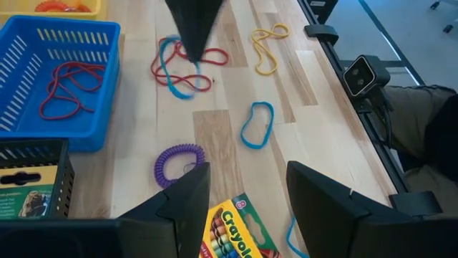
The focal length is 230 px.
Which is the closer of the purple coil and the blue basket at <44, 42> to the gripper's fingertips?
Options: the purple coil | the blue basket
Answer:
the purple coil
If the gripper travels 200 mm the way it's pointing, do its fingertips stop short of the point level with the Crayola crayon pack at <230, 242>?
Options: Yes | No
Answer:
No
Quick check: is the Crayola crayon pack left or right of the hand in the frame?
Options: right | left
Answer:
left
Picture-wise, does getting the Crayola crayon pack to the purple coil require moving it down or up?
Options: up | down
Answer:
up
